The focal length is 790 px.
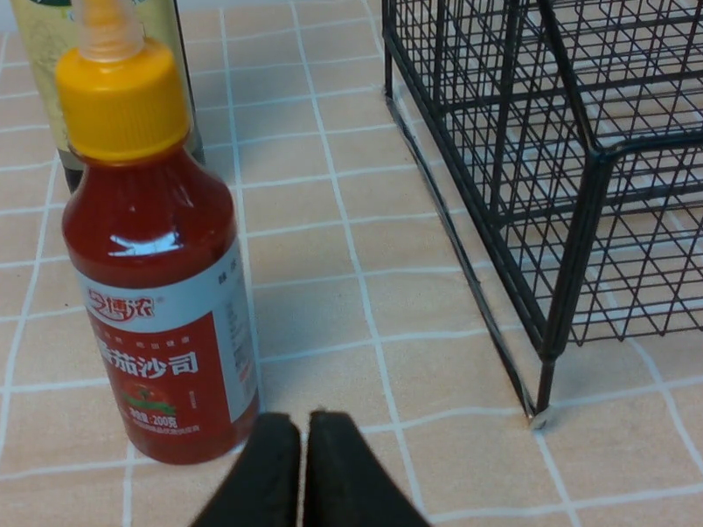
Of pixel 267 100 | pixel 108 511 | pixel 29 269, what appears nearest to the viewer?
pixel 108 511

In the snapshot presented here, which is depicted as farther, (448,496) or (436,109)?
(436,109)

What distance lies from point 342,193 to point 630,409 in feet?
0.541

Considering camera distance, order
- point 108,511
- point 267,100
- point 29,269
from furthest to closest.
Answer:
point 267,100 > point 29,269 > point 108,511

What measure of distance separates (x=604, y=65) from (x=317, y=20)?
0.184 meters

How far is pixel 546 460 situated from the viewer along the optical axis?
0.906 ft

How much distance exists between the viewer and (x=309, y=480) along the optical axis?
100 millimetres

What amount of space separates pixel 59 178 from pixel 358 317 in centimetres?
18.0

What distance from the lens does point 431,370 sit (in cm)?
30.4

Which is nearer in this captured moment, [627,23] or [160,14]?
[160,14]

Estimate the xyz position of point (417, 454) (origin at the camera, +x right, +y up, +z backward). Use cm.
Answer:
(2.3, -6.7, -27.6)

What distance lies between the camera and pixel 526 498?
10.43 inches

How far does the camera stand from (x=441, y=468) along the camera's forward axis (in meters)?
0.272

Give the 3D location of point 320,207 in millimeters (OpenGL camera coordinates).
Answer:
(-15, 27, -378)

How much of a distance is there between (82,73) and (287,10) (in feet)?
1.232

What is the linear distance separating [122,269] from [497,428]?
150 millimetres

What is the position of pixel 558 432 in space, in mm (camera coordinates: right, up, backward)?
(72, -59, -285)

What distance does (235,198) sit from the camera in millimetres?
383

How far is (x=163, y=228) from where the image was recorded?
202 mm

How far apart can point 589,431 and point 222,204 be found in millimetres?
157

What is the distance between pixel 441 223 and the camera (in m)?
0.370

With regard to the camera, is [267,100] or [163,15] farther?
[267,100]

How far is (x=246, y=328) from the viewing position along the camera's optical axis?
24.9 cm
